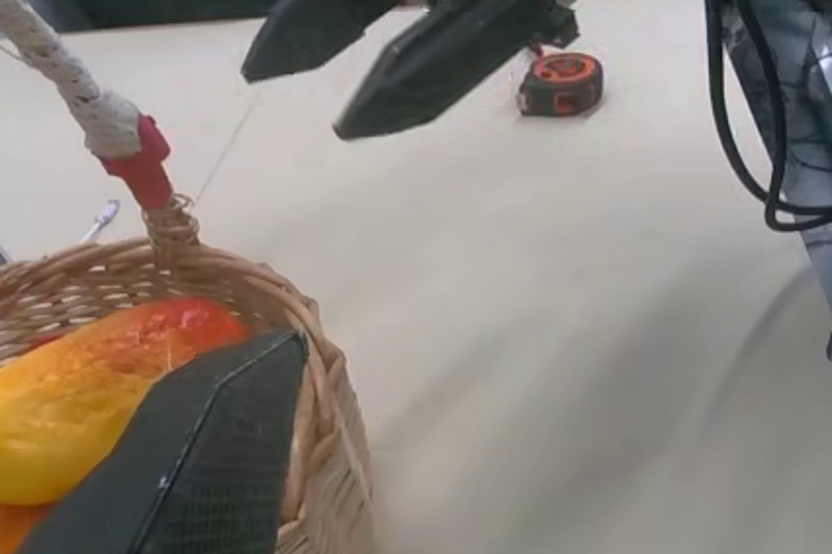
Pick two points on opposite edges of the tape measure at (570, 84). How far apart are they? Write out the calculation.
True span ~ 5.7 cm
Edges: (521, 84), (601, 84)
Span in the image = 601 - 521 = 80 px
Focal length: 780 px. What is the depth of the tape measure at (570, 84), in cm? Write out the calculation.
Distance from the camera = focal length * true span / span in the image = 780 * 5.7 / 80 = 55.6 cm
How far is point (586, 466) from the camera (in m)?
0.33
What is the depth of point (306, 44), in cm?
26.5
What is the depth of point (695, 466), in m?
0.32
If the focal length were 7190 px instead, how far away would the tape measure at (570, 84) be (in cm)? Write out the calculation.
Distance from the camera = focal length * true span / span in the image = 7190 * 5.7 / 80 = 512.3 cm
